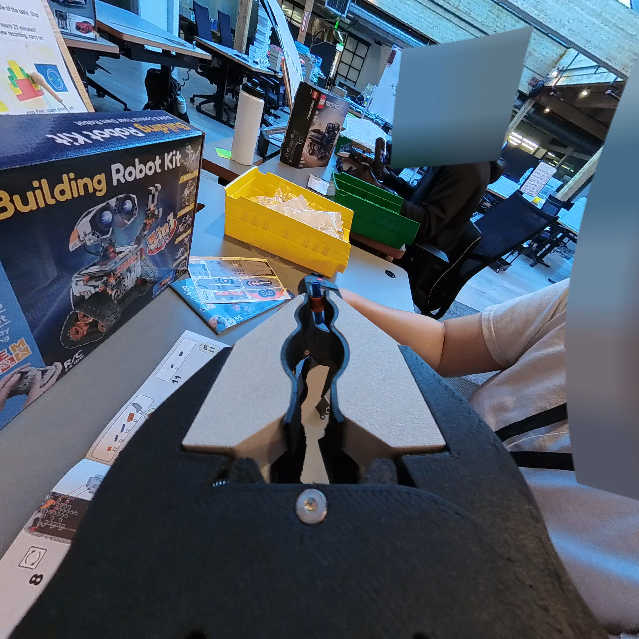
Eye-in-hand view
The nearer to the camera, of pixel (x=146, y=251) and pixel (x=456, y=32), is pixel (x=146, y=251).
Looking at pixel (x=58, y=364) and pixel (x=202, y=406), the one further back is pixel (x=58, y=364).
Comparing how far pixel (x=162, y=35) and pixel (x=247, y=245) are from the camera, the nearer is pixel (x=247, y=245).
The distance separating pixel (x=541, y=346) and pixel (x=202, y=406) is roughly 16.9 inches.
The estimated depth of pixel (x=541, y=346) from the camera is 13.9 inches.
The estimated distance from pixel (x=58, y=364) to pixel (x=146, y=251) is 6.0 inches.
